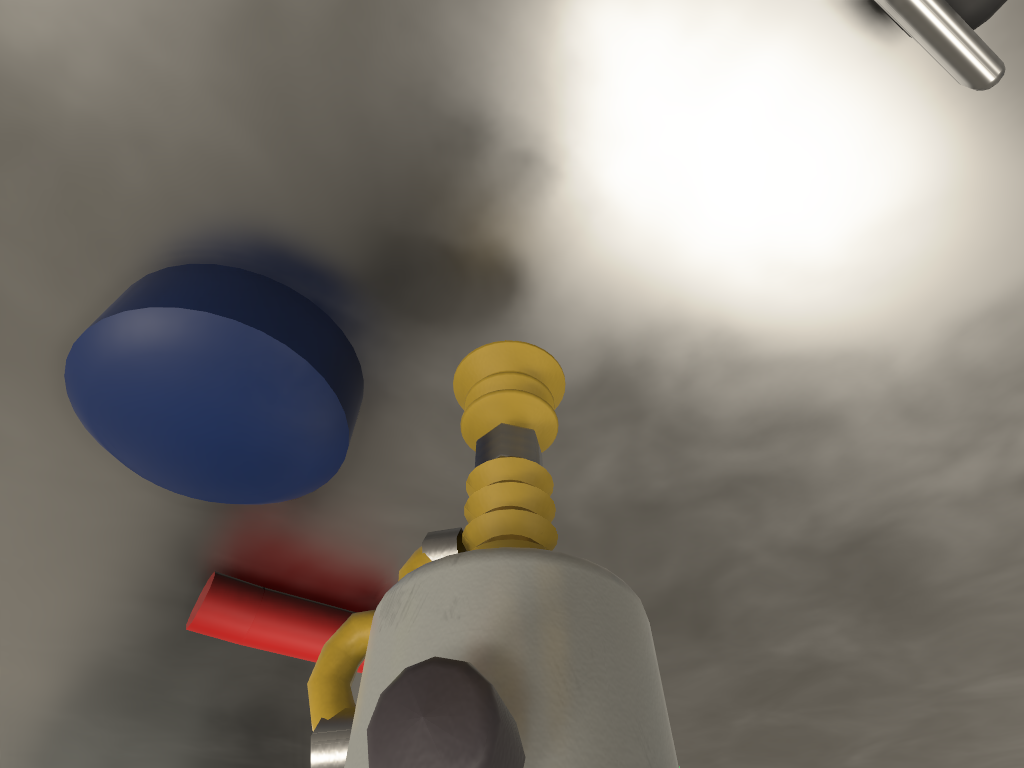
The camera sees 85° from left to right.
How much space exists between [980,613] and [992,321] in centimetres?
17.5

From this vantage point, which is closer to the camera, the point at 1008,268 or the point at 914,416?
the point at 1008,268

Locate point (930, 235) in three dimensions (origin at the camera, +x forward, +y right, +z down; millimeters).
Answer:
(134, 100, -36)

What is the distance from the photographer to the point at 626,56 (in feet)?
0.360

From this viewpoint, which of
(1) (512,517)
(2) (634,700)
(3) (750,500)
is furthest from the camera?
(3) (750,500)

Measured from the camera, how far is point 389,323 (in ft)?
0.489

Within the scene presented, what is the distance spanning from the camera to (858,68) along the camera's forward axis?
11.1 cm

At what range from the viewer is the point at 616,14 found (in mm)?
105

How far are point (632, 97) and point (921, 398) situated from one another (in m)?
0.128

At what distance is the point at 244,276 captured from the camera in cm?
13.6

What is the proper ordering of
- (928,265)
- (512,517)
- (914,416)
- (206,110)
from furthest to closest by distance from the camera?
1. (914,416)
2. (928,265)
3. (206,110)
4. (512,517)

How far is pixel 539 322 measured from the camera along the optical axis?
149 millimetres

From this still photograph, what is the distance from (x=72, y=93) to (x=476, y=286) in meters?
0.091

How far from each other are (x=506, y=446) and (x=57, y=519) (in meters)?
0.193

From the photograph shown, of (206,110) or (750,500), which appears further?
(750,500)

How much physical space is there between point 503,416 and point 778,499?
0.135 m

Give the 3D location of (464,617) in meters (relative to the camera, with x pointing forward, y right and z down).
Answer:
(0.064, -0.005, 0.027)

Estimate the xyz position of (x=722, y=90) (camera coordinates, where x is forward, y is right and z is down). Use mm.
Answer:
(114, 43, -60)

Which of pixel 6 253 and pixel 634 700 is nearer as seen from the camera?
pixel 634 700

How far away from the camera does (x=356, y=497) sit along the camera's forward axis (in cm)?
19.5

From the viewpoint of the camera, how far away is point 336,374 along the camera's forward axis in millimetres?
141

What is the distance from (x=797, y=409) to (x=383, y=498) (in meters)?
0.138

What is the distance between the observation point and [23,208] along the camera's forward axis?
0.420 feet
